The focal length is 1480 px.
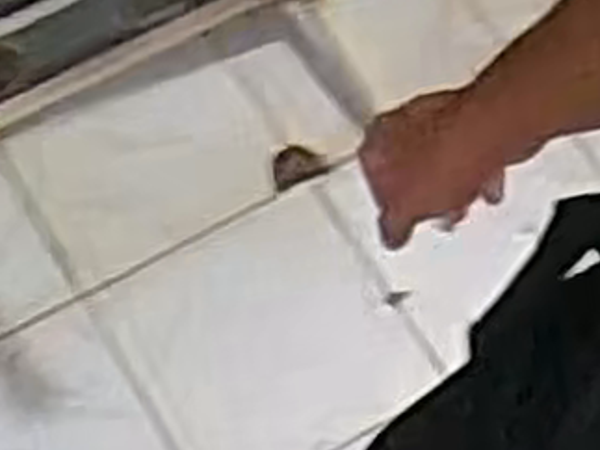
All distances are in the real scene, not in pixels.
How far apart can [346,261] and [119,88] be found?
330mm

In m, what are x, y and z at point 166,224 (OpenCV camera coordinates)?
(-0.151, -0.001, 1.670)

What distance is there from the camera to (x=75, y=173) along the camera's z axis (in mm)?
1677

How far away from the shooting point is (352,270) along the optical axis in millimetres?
1670

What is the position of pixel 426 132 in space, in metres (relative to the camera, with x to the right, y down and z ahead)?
(0.066, -0.048, 0.790)

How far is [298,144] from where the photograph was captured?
1.734 metres

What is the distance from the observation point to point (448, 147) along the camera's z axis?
751 mm

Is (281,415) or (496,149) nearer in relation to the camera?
(496,149)

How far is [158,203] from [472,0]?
1.543 ft

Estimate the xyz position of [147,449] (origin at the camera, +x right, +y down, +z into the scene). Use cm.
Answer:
(-16.0, 23.5, 154.3)

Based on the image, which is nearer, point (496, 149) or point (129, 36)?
point (496, 149)

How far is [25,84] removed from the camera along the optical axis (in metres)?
1.642

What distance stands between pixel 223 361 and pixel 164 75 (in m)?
0.355

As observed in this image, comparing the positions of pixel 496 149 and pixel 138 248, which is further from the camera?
pixel 138 248

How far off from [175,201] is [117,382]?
22.9cm

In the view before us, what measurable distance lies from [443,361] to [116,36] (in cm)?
51.6

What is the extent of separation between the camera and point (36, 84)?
64.92 inches

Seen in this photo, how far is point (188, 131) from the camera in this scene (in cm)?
172.0

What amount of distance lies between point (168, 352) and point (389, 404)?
0.804ft

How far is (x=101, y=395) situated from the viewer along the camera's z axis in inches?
61.69

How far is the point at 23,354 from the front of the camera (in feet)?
5.207
